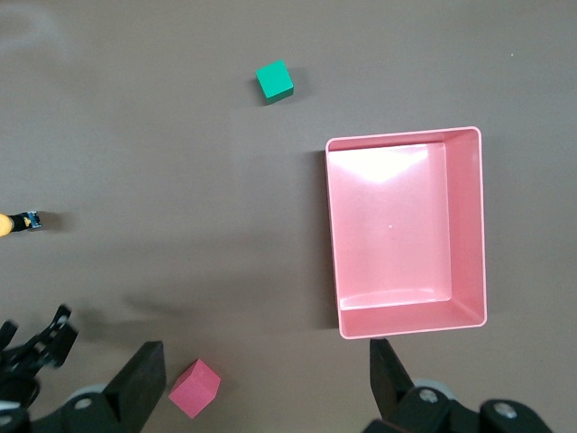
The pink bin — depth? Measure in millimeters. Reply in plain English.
It's roughly 638 millimeters from the lens.
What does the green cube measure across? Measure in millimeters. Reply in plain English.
I'd say 49 millimeters.
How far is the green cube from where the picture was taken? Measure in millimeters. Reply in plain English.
That's 571 millimeters.
